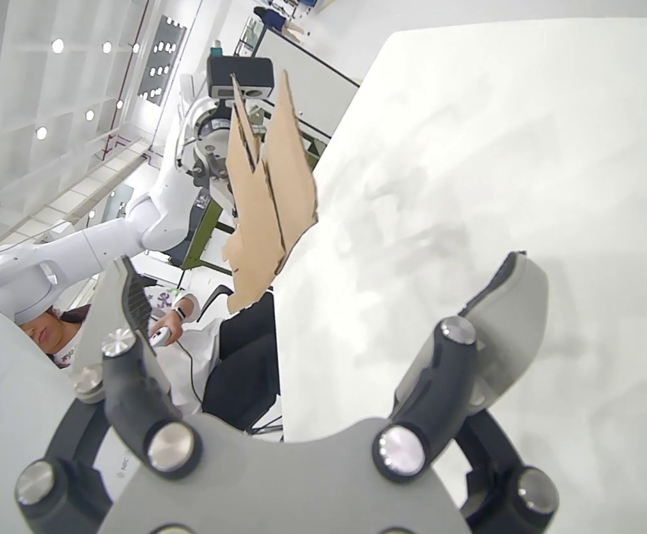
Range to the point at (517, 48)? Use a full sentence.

Relative to the camera, the point at (517, 48) sits at a depth of 30 centimetres.

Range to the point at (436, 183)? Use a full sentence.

Relative to the camera, the point at (436, 183) sits at a depth of 35 centimetres.

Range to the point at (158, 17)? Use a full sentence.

Relative to the camera, the point at (158, 17) sits at a depth of 514 centimetres.

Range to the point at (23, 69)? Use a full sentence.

Relative to the camera, the point at (23, 69) sits at a depth of 359 centimetres.

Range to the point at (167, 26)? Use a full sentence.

Relative to the camera, the point at (167, 26) sits at a depth of 519 centimetres.

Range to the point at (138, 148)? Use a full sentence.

Relative to the camera, the point at (138, 148) sits at a depth of 602 centimetres.

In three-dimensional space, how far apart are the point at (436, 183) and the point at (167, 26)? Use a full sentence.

From the point at (436, 183) to the point at (167, 26) it is 738 centimetres.

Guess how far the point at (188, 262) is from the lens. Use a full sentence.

From the look of it, the point at (188, 262) is 122 centimetres from the camera.

